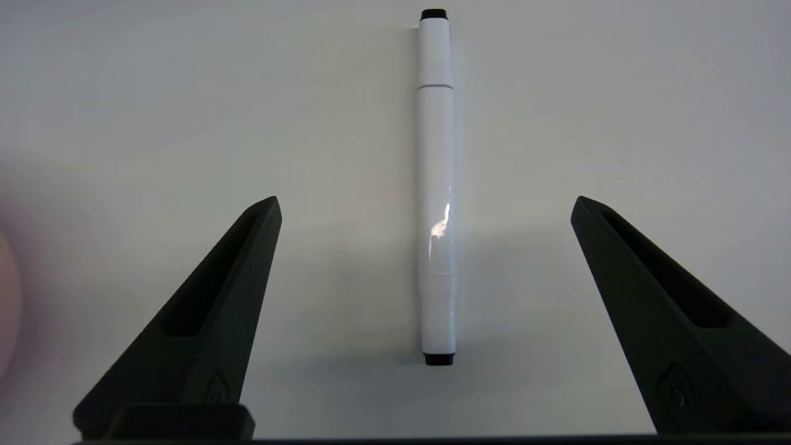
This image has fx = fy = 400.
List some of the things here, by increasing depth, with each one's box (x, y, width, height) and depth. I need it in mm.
pink round object: [0, 234, 22, 144]; 172 mm
white marker pen: [417, 9, 40, 356]; 185 mm

